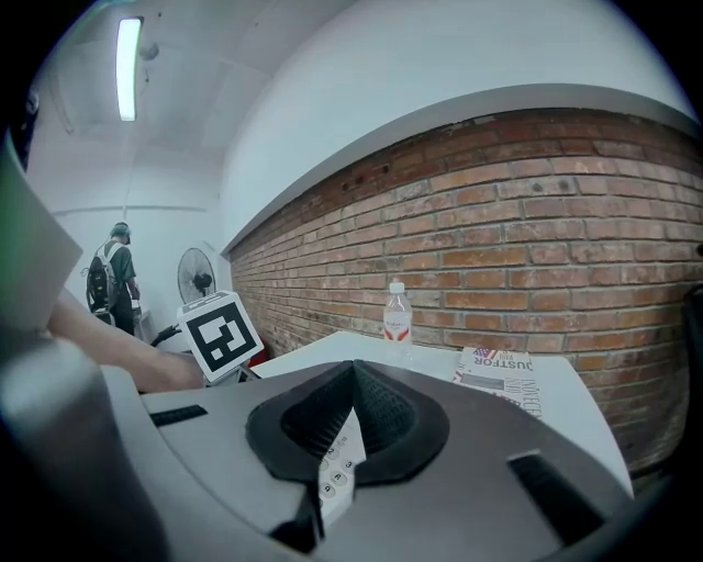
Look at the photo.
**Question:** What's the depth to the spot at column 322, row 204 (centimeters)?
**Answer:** 76.2

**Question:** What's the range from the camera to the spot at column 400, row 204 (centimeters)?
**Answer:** 52.1

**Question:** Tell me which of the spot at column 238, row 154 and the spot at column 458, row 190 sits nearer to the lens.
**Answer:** spot at column 458, row 190

